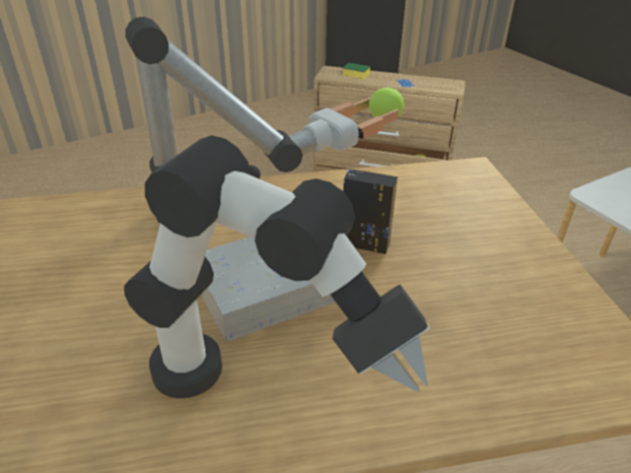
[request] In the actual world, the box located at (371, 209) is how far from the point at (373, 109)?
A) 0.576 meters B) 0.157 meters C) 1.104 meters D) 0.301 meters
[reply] D
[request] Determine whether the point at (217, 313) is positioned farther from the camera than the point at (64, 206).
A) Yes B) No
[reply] B
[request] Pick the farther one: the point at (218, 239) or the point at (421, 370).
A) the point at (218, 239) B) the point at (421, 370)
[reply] A
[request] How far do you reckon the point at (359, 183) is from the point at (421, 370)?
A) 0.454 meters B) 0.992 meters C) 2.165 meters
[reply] A
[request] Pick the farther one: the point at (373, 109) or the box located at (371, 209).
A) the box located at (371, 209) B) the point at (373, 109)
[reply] B
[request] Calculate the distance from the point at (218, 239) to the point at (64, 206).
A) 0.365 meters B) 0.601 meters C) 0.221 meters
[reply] A
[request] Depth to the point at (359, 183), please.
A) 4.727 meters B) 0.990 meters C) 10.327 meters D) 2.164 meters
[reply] B
